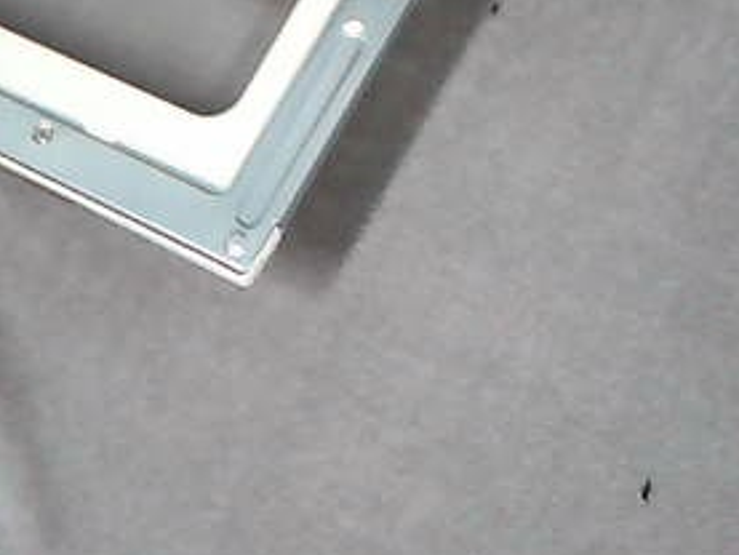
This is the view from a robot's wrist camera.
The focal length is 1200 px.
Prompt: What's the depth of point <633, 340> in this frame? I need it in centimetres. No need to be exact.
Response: 37 centimetres

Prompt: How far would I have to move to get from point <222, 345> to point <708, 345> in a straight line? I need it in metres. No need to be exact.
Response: 0.15 metres

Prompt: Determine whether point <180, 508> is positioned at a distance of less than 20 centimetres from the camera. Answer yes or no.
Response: no

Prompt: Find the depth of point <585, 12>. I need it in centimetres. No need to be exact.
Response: 41 centimetres

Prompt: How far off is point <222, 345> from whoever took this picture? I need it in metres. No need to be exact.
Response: 0.39 metres

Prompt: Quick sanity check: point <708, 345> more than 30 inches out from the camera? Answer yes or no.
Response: no

